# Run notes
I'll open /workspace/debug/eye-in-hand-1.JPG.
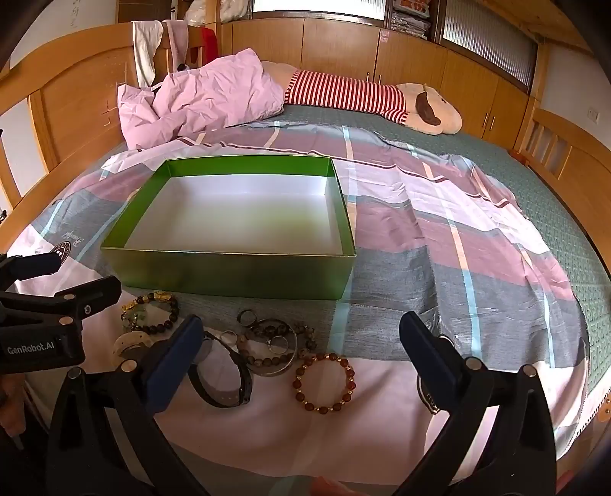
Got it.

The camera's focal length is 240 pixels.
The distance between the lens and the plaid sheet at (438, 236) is 13.4 inches.
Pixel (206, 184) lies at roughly 14.5 inches from the camera.
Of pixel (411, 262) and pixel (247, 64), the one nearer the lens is pixel (411, 262).
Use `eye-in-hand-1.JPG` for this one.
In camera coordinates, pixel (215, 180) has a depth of 14.3 inches.
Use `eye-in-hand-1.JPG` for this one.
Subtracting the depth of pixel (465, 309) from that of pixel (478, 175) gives 10.0 inches.
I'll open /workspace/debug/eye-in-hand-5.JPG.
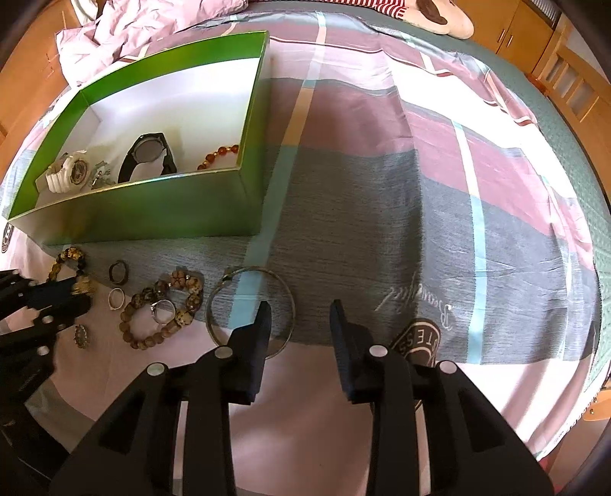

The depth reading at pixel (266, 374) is 5.2 inches.
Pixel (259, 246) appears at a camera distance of 6.3 inches.
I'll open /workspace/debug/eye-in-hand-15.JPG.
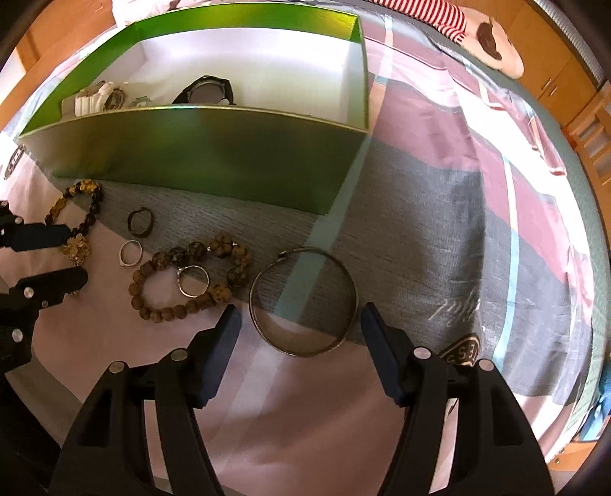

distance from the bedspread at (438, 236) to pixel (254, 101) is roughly 7.2 inches
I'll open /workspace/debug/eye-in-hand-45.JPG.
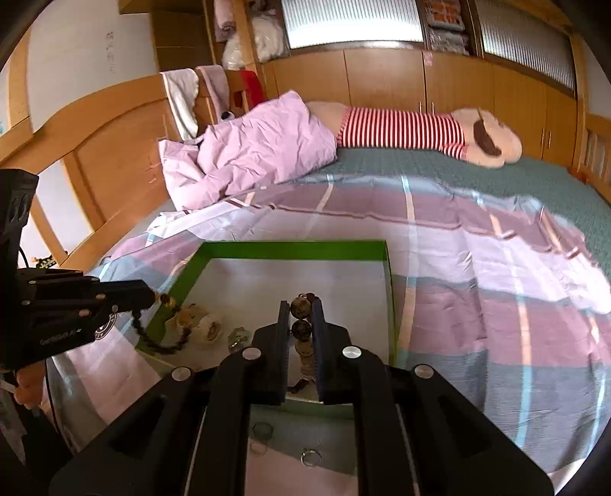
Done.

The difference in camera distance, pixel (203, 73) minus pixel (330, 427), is 18.7 inches.
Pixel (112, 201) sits 19.4 inches from the camera.
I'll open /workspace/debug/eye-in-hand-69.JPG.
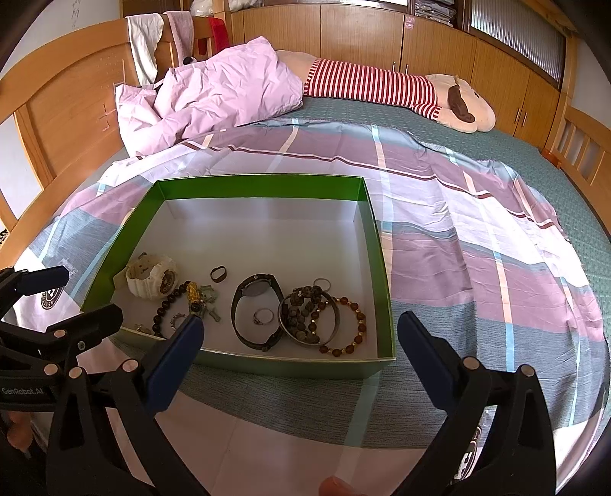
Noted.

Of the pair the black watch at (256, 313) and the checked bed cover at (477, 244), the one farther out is the checked bed cover.
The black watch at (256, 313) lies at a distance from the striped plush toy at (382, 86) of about 36.3 inches.
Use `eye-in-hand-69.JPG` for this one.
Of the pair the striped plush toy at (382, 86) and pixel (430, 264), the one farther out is the striped plush toy at (382, 86).
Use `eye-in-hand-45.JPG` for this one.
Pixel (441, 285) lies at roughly 11.8 inches from the camera.
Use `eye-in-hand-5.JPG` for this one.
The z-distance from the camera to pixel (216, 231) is 6.0 inches.
